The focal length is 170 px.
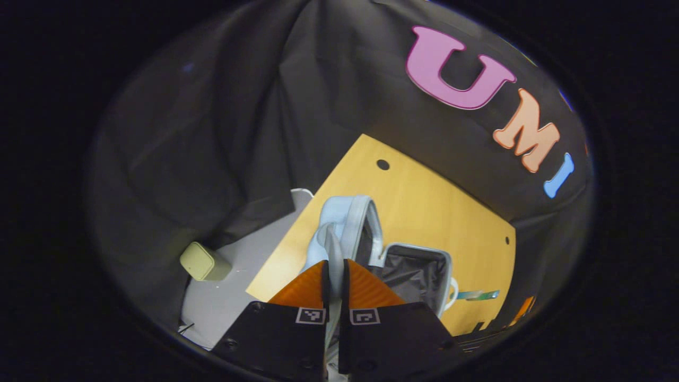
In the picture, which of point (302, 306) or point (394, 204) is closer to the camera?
point (302, 306)

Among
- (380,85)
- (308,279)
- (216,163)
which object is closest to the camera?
(308,279)

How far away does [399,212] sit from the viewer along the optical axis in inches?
13.32

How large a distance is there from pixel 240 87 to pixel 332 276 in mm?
485

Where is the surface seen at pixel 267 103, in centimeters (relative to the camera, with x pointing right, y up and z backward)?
(-22.0, 31.7, -41.9)

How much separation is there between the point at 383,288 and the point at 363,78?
0.416 metres

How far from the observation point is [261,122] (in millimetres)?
463

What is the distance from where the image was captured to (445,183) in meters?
0.413

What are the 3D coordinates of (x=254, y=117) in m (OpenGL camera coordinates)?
(-0.258, 0.265, -0.425)

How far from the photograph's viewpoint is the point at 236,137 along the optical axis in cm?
42.6

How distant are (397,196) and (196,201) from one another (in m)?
0.626

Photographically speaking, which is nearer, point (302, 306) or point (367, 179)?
point (302, 306)

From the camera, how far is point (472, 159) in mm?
309

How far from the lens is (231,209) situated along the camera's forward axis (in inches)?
25.65

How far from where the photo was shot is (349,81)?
32.0 cm

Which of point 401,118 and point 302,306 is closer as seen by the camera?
point 302,306

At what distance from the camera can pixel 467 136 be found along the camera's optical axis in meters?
0.270

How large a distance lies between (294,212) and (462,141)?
99.3cm

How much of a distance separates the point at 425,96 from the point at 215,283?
4.398ft

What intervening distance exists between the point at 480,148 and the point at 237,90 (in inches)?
23.79

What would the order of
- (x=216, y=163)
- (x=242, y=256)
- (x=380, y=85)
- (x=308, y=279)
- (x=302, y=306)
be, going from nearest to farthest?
(x=302, y=306) → (x=308, y=279) → (x=380, y=85) → (x=216, y=163) → (x=242, y=256)

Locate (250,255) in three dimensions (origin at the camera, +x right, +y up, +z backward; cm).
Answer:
(-53.6, -42.1, -86.1)

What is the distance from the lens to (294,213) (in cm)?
106.1
